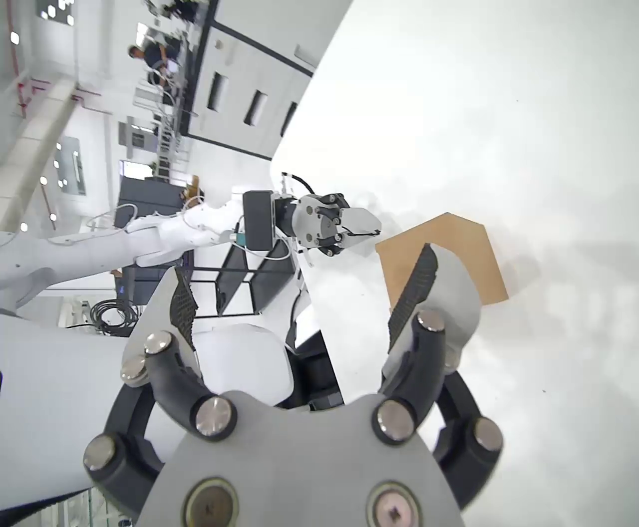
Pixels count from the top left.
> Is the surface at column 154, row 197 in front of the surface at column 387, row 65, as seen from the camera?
nope
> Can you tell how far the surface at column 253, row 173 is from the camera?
2723 mm
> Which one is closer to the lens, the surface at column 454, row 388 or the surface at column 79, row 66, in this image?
the surface at column 454, row 388
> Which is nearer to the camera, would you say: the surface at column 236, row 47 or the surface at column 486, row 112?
the surface at column 486, row 112
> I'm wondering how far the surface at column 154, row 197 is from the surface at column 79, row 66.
3179 mm
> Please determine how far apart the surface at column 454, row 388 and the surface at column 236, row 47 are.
909 mm
